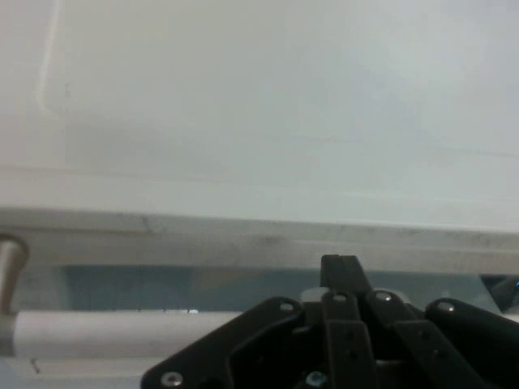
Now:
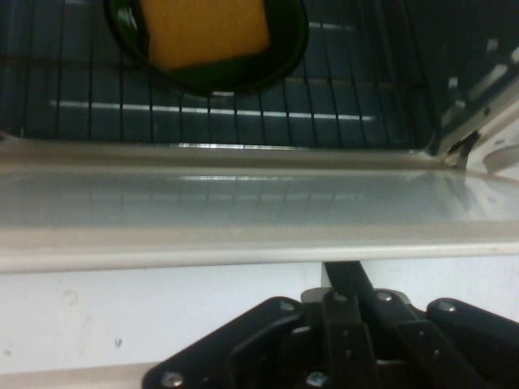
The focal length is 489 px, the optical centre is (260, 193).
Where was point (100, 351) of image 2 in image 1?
out of view
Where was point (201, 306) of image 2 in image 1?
out of view
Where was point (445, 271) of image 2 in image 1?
out of view
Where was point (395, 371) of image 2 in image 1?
on the gripper
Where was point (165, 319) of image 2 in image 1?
out of view
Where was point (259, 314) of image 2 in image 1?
on the gripper
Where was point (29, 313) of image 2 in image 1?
out of view
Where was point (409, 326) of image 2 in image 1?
on the gripper
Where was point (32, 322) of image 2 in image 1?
out of view
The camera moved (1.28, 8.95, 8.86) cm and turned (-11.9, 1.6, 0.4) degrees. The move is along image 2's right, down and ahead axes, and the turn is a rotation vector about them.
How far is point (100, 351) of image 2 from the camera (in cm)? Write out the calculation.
Same point in image 1: out of view, so can't triangulate
Estimated depth ≈ 35.9 cm
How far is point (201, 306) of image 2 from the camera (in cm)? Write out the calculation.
Same point in image 1: out of view, so can't triangulate
Estimated depth ≈ 38.7 cm
